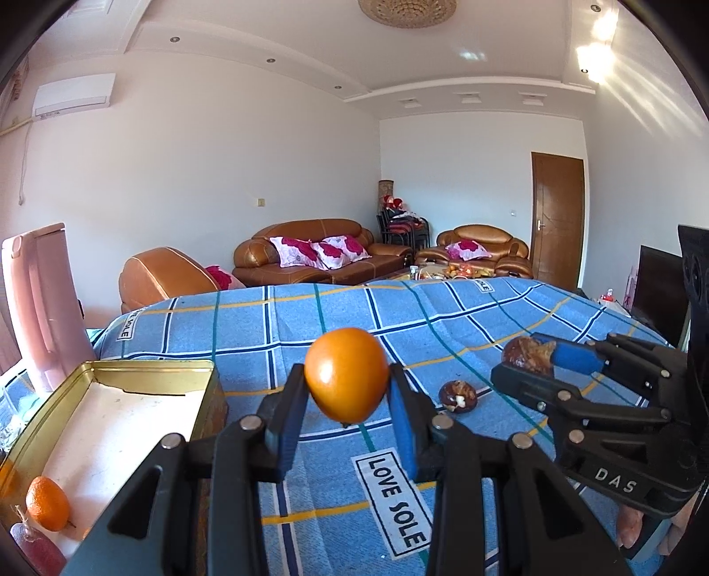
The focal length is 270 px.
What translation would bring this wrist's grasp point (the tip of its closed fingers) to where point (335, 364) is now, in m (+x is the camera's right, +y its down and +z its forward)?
(-0.004, -0.012, -0.031)

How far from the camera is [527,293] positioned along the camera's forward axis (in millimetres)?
451

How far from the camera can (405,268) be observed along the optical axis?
336.3 centimetres

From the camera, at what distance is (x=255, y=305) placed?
386 mm

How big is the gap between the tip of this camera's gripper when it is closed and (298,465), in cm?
11.2

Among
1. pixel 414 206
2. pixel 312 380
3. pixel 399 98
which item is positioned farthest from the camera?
pixel 414 206

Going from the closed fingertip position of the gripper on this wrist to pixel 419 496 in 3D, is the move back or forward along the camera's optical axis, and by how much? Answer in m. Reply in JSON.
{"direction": "forward", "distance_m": 0.020}

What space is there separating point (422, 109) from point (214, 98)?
3.224 metres

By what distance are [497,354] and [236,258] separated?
2603 millimetres

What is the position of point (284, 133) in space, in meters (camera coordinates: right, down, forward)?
(-0.740, -2.018, 2.708)

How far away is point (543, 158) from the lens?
9.248 feet

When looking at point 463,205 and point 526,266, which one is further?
point 463,205

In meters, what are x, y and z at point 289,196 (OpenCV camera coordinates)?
(-0.675, -1.265, 2.990)

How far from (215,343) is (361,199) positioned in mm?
4111

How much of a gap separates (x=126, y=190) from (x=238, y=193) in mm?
1182

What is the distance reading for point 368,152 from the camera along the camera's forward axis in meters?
3.998

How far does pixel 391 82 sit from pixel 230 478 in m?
4.222

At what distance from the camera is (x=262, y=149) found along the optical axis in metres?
2.555

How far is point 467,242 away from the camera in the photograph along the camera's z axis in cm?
324.9

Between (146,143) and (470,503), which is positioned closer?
(470,503)

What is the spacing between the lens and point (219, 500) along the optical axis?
4.6 centimetres

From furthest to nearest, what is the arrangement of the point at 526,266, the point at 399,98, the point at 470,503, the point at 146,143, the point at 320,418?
1. the point at 399,98
2. the point at 526,266
3. the point at 146,143
4. the point at 320,418
5. the point at 470,503

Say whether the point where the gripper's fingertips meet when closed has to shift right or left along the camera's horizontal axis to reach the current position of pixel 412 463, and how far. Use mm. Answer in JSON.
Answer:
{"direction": "right", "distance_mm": 19}

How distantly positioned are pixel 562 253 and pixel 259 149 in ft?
14.247

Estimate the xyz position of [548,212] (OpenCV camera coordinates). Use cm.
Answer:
(301.1, -134.4, 303.5)

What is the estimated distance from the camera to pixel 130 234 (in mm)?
1695
